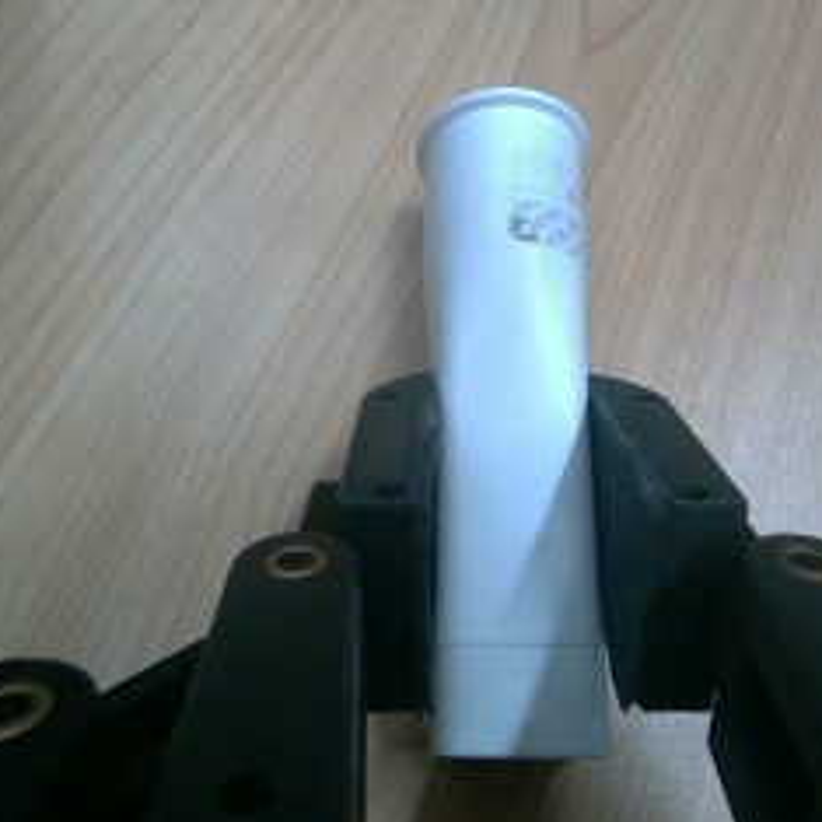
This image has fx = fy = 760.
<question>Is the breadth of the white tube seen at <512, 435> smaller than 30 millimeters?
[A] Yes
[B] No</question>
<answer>A</answer>
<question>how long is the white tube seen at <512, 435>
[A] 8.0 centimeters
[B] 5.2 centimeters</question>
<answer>A</answer>
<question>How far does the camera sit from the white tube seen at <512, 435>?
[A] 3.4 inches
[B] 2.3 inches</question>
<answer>A</answer>
